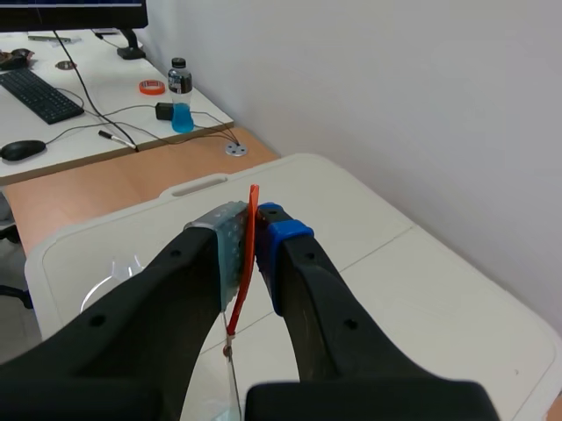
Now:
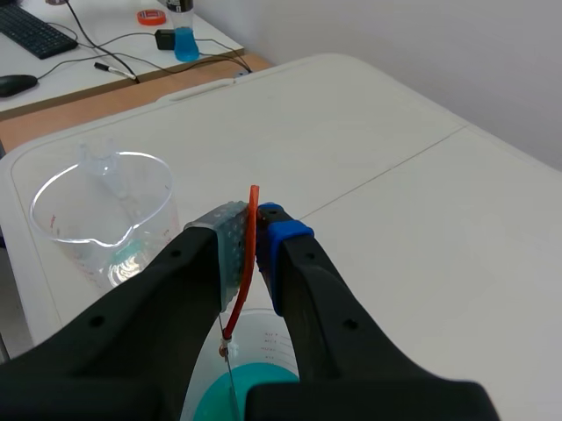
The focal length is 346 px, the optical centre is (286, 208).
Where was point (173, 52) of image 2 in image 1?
[170, 122]
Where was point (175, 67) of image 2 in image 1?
[171, 137]
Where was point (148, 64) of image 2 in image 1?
[148, 134]
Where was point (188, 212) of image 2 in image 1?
hidden
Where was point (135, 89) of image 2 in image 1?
[135, 157]
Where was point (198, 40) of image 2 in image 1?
[193, 113]
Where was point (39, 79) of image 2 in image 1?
[47, 144]
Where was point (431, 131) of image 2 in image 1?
[385, 229]
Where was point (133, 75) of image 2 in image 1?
[134, 145]
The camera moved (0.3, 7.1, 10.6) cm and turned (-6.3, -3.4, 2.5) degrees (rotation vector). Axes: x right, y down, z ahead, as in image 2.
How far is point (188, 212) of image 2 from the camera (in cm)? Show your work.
Match in image 1: hidden, so can't triangulate
Depth ≈ 34.9 cm
